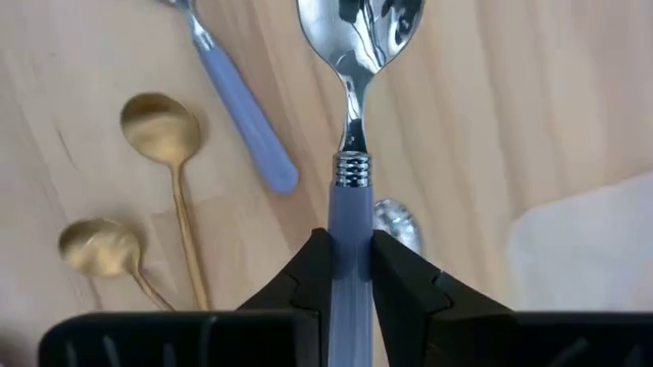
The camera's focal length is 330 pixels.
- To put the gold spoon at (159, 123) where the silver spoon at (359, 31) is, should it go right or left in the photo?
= right
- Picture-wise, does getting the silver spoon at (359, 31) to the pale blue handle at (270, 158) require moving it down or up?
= down
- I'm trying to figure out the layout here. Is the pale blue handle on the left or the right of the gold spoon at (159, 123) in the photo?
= right
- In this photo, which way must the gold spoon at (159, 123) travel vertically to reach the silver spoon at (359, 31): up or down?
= up
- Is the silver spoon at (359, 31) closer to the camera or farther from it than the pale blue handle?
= closer
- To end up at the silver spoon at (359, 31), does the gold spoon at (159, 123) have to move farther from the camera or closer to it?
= closer
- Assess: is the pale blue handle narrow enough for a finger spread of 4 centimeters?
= yes
